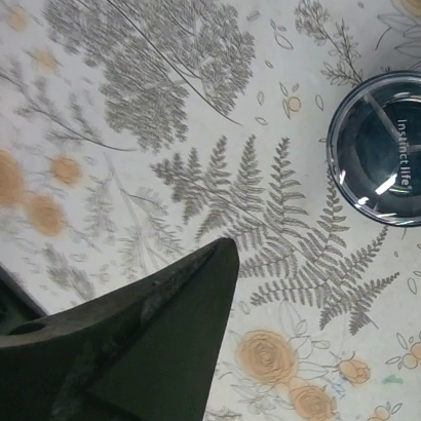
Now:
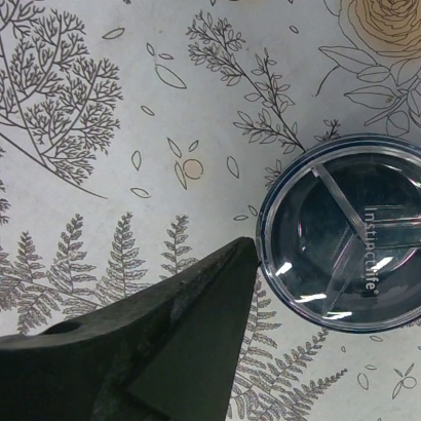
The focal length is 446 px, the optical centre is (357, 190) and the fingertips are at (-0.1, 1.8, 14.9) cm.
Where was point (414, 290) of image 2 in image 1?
out of view
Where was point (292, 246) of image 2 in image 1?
[351, 155]
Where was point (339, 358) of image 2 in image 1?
[393, 262]
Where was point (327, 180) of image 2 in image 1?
[374, 104]
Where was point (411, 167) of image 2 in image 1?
out of view
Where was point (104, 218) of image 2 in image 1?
[238, 138]
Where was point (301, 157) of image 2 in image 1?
[356, 88]
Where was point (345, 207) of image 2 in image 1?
[387, 122]
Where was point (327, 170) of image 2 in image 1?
[373, 97]
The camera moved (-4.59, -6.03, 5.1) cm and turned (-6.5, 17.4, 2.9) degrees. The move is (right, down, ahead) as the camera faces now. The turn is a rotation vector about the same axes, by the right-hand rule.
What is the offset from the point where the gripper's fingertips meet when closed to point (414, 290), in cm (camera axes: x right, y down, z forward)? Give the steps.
In image 1: out of view, so can't triangulate
Depth ≈ 15.4 cm
Right of the camera = (x - centre x) * depth / focal length = (414 - 357) * 15.4 / 446 = 2.0 cm
Down from the camera = (y - centre y) * depth / focal length = (290 - 190) * 15.4 / 446 = 3.5 cm
From the fingertips = (right, down, depth) - fingertips = (2.0, 3.5, 15.4) - (-0.1, 1.8, 14.9) = (2.1, 1.7, 0.5) cm
Would the fingertips close on that exact spot? maybe
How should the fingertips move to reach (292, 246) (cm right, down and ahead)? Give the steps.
In image 1: (351, 155)
Lens distortion: small
Without the rotation = (351, 155) rotated by (6.5, -17.4, -2.9) degrees = (206, 104)
Disparity in y = 104 - 246 = -142 px
Pixels from centre = 104 - 190 = -86 px
Depth = (focal length * move down - pixels from centre * move ahead) / disparity = (446 * (-6.03) - (-86) * 5.1) / (-142) = (-2689.38 - (-438.6)) / (-142) = -2250.78 / (-142) = 15.9 cm
Right of the camera = (x - centre x) * depth / focal length = (292 - 357) * 15.9 / 446 = -2.3 cm
Down from the camera = (y - centre y) * depth / focal length = (246 - 190) * 15.9 / 446 = 2.0 cm
From the fingertips = (right, down, depth) - fingertips = (-2.3, 2.0, 15.9) - (-0.1, 1.8, 14.9) = (-2.2, 0.2, 1.0) cm
Would the fingertips close on that exact spot? maybe
